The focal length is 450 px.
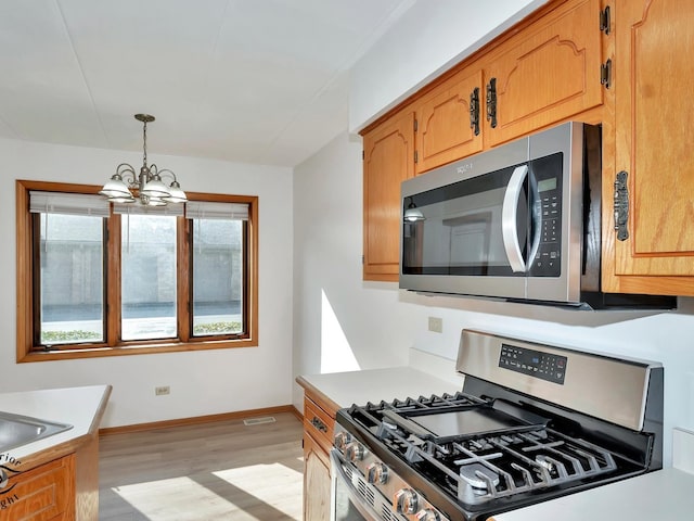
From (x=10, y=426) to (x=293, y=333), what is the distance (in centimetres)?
301

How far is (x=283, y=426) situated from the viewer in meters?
4.19

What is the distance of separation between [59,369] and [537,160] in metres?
4.18

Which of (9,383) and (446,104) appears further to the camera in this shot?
(9,383)

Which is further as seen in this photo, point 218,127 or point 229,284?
point 229,284

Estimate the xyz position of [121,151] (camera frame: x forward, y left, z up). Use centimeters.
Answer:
(402, 202, 98)

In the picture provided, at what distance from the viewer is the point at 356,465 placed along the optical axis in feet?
4.87

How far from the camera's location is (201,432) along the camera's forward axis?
13.2ft

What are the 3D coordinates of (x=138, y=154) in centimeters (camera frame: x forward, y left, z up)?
(407, 190, 96)

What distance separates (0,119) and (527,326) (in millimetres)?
3686

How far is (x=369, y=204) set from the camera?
2279 millimetres

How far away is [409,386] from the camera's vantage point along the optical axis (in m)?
2.10

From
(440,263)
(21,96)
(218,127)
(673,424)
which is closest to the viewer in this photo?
(673,424)

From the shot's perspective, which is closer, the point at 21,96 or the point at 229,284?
the point at 21,96

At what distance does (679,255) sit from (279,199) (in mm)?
4030

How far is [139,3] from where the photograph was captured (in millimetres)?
1773

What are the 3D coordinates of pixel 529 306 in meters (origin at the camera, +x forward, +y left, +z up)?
(1.75, -0.72, -0.18)

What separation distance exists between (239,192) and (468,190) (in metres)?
3.42

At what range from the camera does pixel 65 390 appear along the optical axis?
7.08 ft

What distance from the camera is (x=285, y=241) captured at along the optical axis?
15.3 ft

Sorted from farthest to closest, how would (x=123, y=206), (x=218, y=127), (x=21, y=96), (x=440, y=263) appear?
(x=123, y=206) > (x=218, y=127) > (x=21, y=96) > (x=440, y=263)

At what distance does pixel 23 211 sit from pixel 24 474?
117 inches

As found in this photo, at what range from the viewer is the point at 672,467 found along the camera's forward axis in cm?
119
